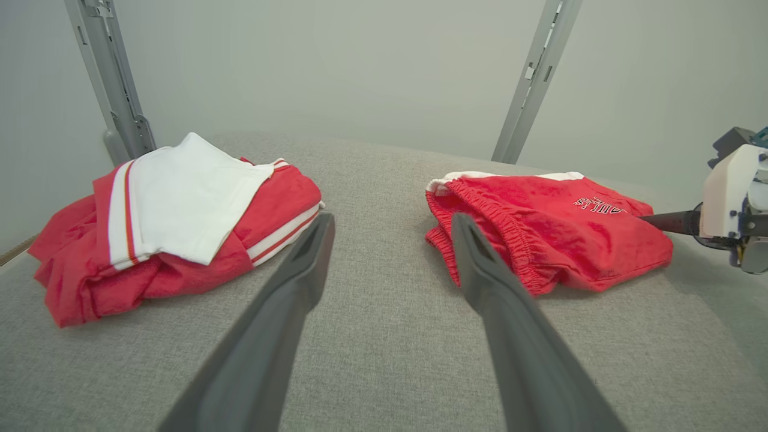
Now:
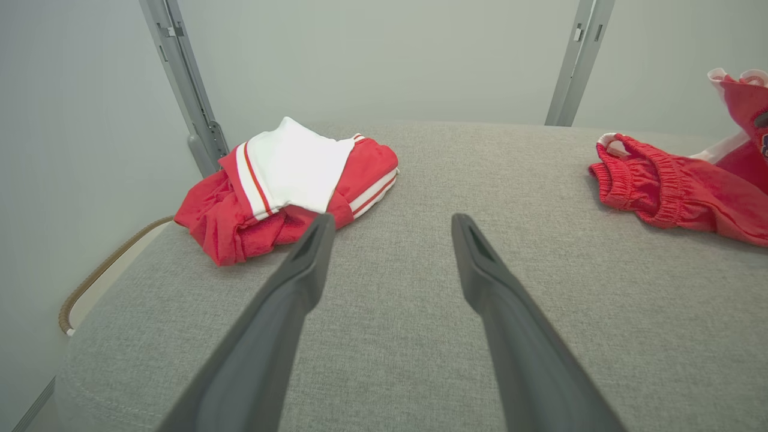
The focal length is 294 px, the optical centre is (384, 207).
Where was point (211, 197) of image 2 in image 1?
[75, 228]
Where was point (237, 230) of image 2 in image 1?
[87, 283]
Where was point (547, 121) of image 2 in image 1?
[494, 155]
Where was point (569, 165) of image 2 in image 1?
hidden
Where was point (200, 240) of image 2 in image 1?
[45, 288]
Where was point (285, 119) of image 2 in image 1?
[191, 134]
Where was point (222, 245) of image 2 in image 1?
[64, 301]
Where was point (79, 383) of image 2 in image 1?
out of view
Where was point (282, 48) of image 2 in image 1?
[226, 46]
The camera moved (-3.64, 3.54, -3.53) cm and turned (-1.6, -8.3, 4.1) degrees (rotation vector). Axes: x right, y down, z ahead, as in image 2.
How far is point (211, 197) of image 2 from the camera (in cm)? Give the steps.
Match in image 1: (75, 228)
Lens distortion: too large to triangulate
Estimated depth ≈ 29.3 cm
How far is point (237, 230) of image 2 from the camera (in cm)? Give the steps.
Match in image 1: (87, 283)
Lens distortion: too large to triangulate
Estimated depth ≈ 23.6 cm
